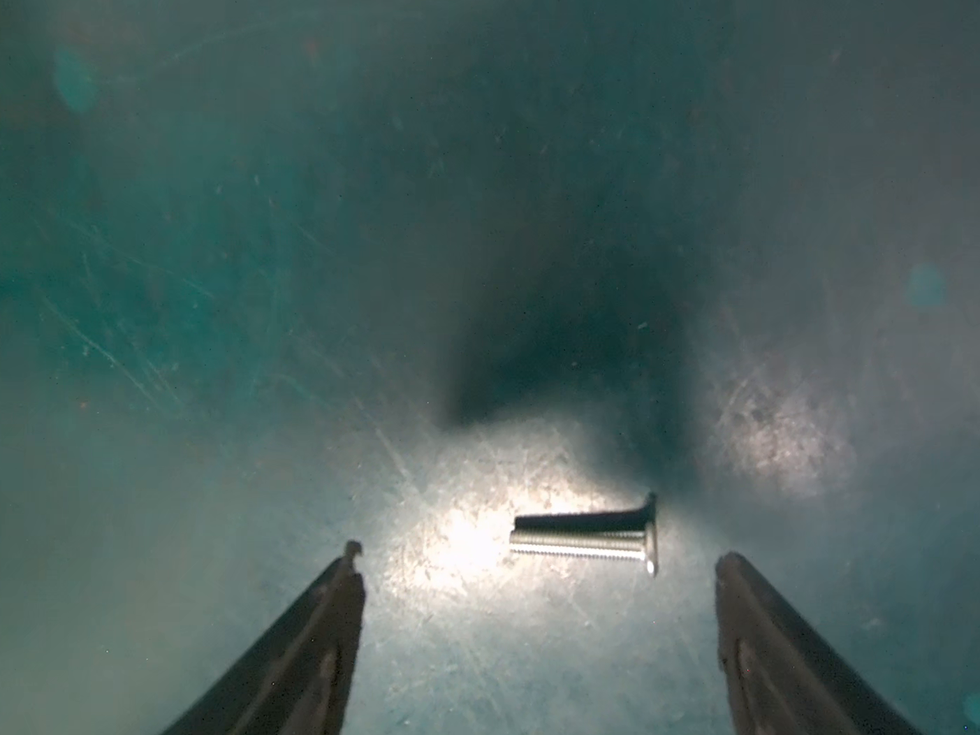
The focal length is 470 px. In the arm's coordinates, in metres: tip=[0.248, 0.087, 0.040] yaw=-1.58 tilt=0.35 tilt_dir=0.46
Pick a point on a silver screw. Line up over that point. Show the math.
Silver screw: at (581, 543)
Spot straight below the gripper: (548, 499)
Error right in the image ≈ 0.009 m
Error up in the image ≈ -0.011 m
Image right, in the arm's axes = (cos(yaw), sin(yaw)) = (cos(-1.58), sin(-1.58)) = (-0.009, -1.000)
Image up, in the arm's axes = (-sin(yaw), cos(yaw)) = (1.000, -0.009)
Move = error right · image right + error up · image up = 0.009 · (-0.009, -1.000) + (-0.011) · (1.000, -0.009) = (-0.011, -0.009) m
Target = tip + move = (0.248, 0.087) + (-0.011, -0.009) = (0.237, 0.078) m
Length of the move = √((-0.011)² + (-0.009)²) = 0.014 m
Lined up already (within 0.02 m)? 0.014 < 0.02, so yes
